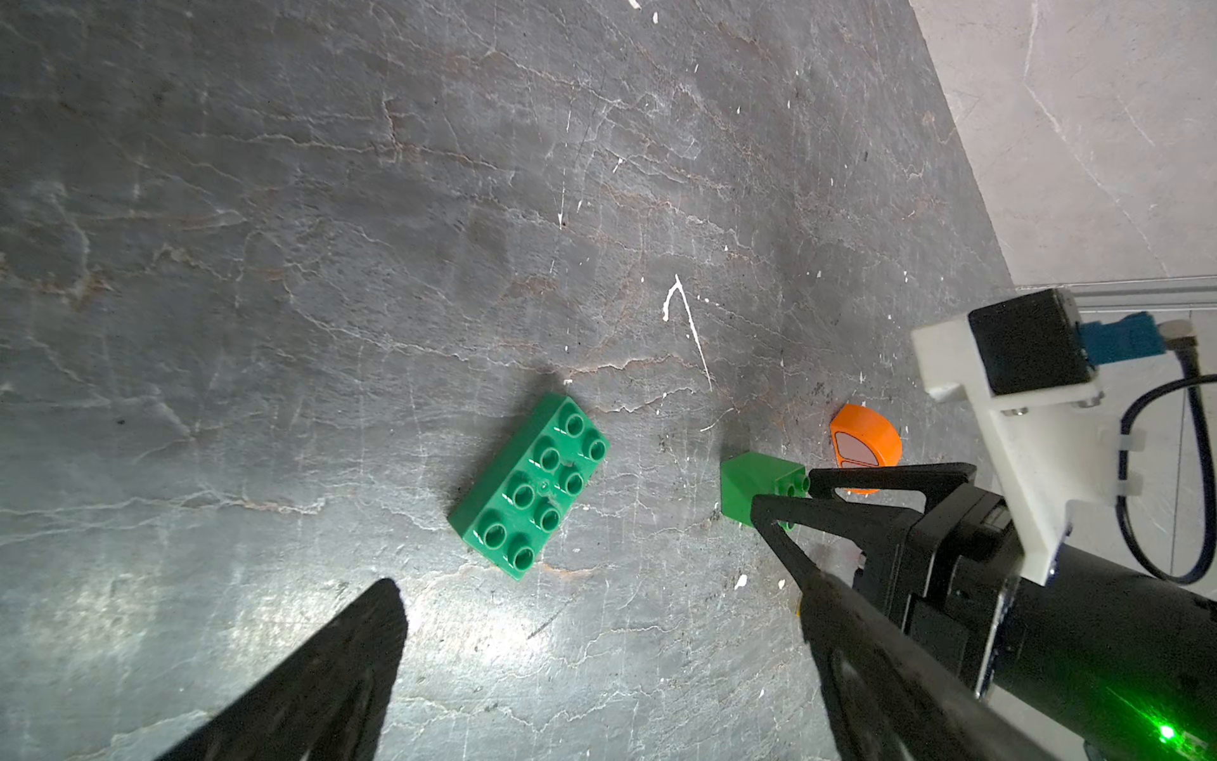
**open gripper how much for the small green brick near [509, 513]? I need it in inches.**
1.4 in

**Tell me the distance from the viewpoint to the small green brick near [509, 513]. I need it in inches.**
6.4 in

